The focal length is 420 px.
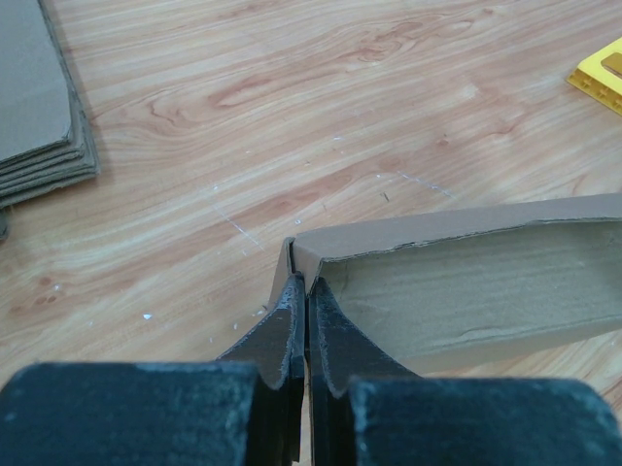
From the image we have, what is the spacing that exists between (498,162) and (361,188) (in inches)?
4.51

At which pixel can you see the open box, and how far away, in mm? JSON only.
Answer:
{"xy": [516, 282], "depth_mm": 164}

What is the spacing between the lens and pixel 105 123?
0.905 ft

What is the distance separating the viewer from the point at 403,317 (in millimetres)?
151

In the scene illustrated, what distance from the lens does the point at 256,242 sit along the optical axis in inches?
10.08

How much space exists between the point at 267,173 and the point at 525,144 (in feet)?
0.679

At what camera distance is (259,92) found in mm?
309

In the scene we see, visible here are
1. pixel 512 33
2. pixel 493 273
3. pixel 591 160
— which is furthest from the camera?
pixel 512 33

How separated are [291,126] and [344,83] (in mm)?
63

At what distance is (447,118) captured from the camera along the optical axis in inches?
12.94

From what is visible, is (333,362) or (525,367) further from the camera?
(525,367)

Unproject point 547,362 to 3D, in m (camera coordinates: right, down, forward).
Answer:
(0.144, 0.079, 0.252)

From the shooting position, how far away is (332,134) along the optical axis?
0.303 m

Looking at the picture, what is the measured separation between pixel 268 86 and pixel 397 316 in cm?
22.2

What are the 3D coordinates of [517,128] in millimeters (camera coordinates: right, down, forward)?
(166, -84, 336)

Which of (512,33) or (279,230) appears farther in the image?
(512,33)

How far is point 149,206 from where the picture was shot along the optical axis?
0.255 metres

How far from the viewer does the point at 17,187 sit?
0.721ft
